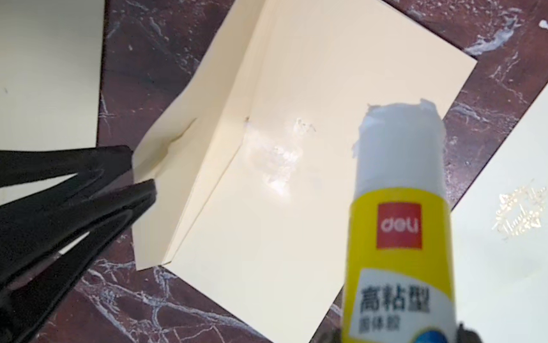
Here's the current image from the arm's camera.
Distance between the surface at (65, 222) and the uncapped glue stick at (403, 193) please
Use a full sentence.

As the crow flies, the surface at (65, 222) to the uncapped glue stick at (403, 193) is 15 centimeters.

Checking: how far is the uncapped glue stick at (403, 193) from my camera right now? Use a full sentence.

The uncapped glue stick at (403, 193) lies at roughly 10 centimeters from the camera.

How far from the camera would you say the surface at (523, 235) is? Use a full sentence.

Along the camera's viewing axis, the surface at (523, 235) is 21 centimeters out.

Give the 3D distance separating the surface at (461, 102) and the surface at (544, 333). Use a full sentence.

The surface at (461, 102) and the surface at (544, 333) are 13 centimeters apart.

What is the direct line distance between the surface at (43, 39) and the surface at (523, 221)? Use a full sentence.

The distance separating the surface at (43, 39) and the surface at (523, 221) is roughly 31 centimeters.

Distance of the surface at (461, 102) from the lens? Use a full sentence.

Relative to the camera, the surface at (461, 102) sits at a depth of 20 centimeters.

